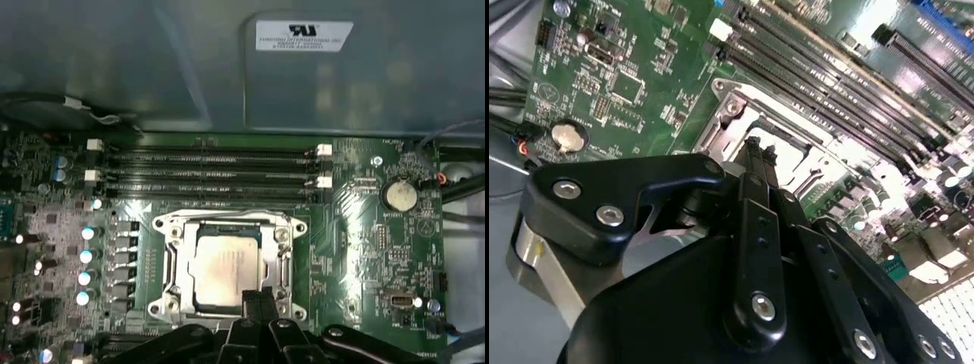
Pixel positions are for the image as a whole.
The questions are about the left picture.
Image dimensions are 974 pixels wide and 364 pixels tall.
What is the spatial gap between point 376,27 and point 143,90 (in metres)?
0.108

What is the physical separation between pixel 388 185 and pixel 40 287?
24.1cm

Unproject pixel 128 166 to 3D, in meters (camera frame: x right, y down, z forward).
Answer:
(-0.077, -0.013, 0.204)

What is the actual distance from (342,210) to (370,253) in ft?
0.109

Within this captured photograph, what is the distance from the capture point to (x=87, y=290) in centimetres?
19.4

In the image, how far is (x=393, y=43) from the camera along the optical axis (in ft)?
0.334

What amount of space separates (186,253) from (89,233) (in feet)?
0.211

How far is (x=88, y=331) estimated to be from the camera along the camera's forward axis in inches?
7.68

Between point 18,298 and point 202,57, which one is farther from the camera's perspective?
point 18,298

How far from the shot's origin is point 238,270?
0.190 metres

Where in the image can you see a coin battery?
(398, 196)

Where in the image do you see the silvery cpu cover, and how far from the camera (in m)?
[226,223], 0.196 m

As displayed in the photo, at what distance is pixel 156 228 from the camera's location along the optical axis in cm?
20.0

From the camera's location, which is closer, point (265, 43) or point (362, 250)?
point (265, 43)

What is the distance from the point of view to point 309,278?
19.7 centimetres

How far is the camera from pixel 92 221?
20.3 centimetres

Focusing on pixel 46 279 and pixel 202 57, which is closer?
pixel 202 57

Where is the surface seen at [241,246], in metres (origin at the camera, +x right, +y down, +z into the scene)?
(0.000, 0.039, 0.192)

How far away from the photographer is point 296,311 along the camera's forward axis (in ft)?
0.644
